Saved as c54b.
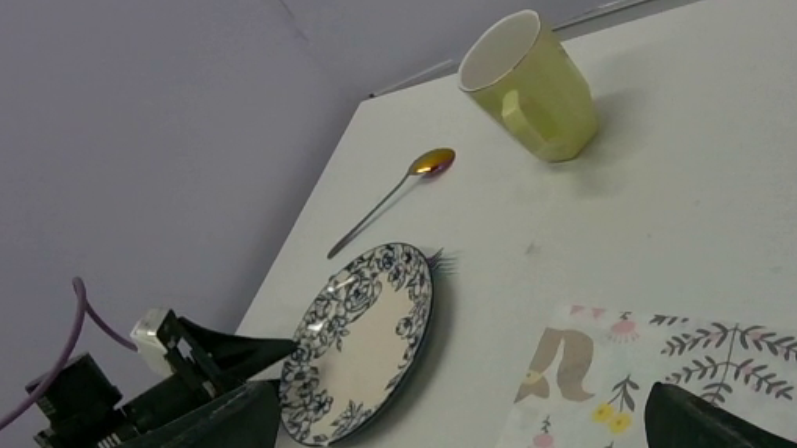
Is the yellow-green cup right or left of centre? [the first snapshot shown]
right
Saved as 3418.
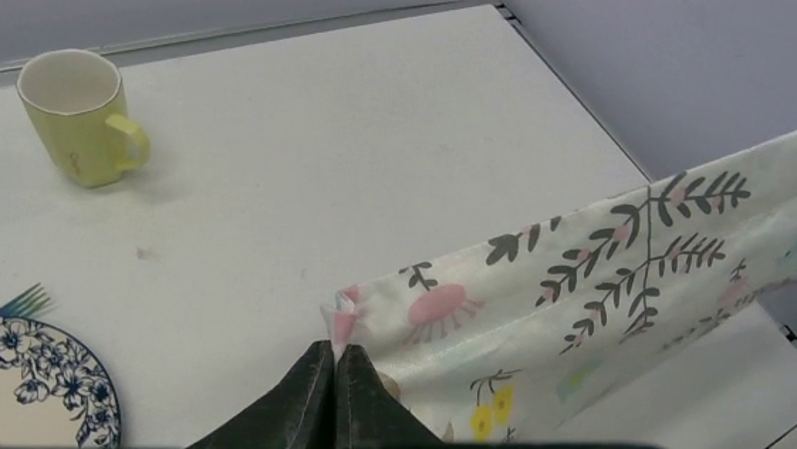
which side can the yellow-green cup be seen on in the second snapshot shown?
left
